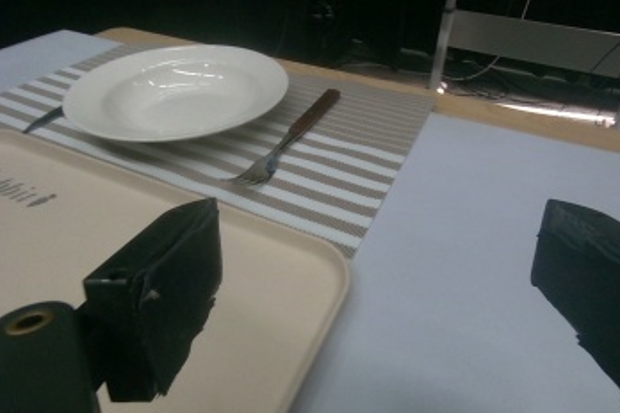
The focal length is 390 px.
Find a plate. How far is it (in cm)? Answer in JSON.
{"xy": [177, 93], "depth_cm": 43.4}
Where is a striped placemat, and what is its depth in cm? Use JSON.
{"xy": [323, 194], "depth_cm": 32.0}
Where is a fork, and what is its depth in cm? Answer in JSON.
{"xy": [259, 173], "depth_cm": 33.5}
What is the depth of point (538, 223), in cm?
30.2
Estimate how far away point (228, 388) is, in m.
0.200
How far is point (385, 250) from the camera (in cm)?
27.7
